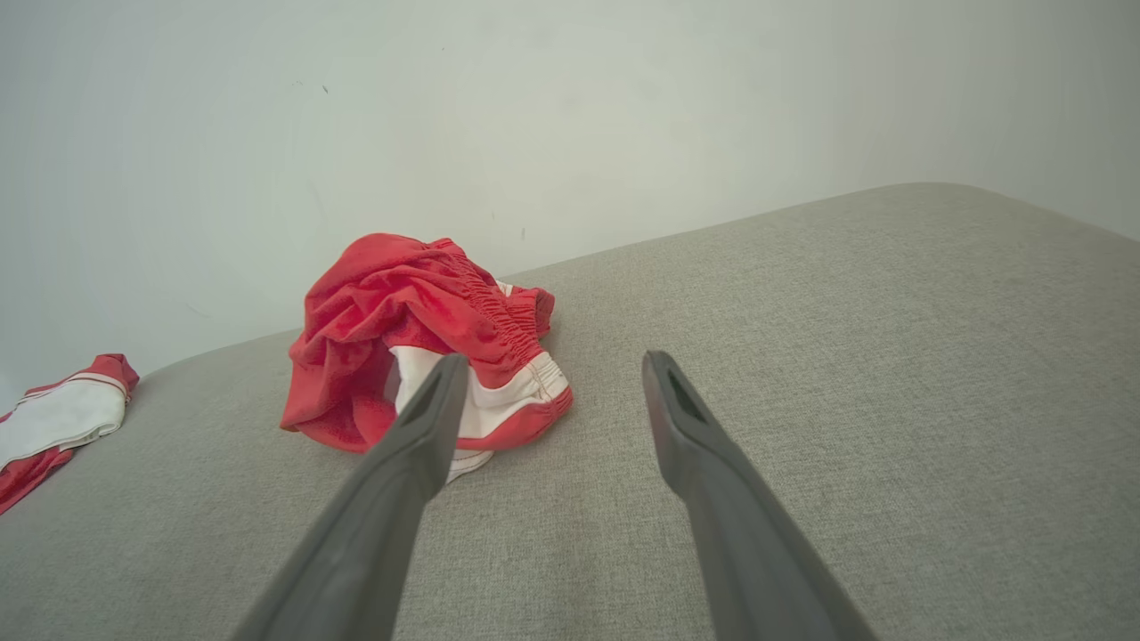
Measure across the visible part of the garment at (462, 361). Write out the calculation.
True size ≈ 14.6 cm
Edge pixels: (305, 320), (570, 390)
Apparent size = sqrt((570 - 305)^2 + (390 - 320)^2) = 274 px
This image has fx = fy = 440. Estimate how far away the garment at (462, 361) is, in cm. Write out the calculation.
Distance from the camera = focal length * true size / apparent size = 440 * 14.6 / 274 = 23.4 cm
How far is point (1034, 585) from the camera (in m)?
0.14
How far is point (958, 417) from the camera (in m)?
0.20
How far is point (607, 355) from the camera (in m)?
0.30
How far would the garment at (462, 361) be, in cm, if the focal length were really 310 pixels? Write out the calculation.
Distance from the camera = focal length * true size / apparent size = 310 * 14.6 / 274 = 16.5 cm
